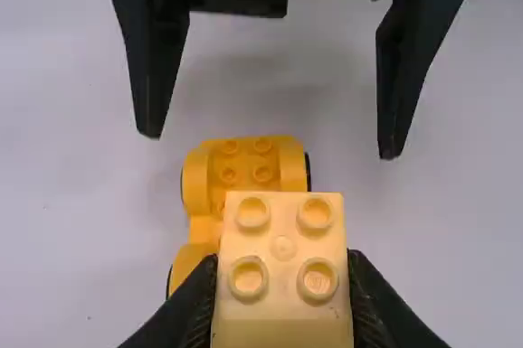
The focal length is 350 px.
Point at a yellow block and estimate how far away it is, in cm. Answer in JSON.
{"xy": [283, 303], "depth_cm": 7.9}
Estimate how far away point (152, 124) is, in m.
0.137
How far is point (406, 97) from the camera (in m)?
0.129
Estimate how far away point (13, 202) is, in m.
0.187
